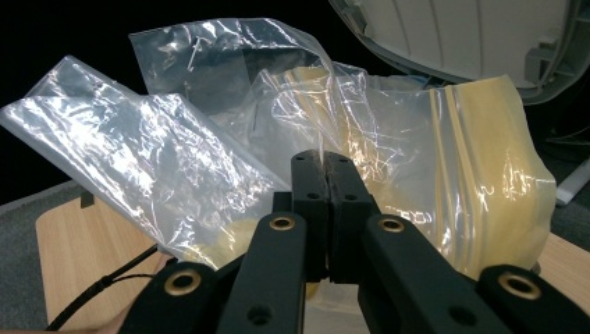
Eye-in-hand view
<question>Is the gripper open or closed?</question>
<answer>Closed, or nearly so</answer>
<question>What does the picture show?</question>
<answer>A black gripper with its fingers together in front of crinkled clear plastic bags, some with pale yellow contents or parts, on a light wooden surface.</answer>
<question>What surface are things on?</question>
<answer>They are on a light wood-coloured surface.</answer>
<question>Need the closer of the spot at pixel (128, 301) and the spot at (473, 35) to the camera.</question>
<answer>The spot at (473, 35) sits closer.</answer>
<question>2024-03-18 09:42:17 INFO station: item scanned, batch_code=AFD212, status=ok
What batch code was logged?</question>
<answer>AFD212</answer>
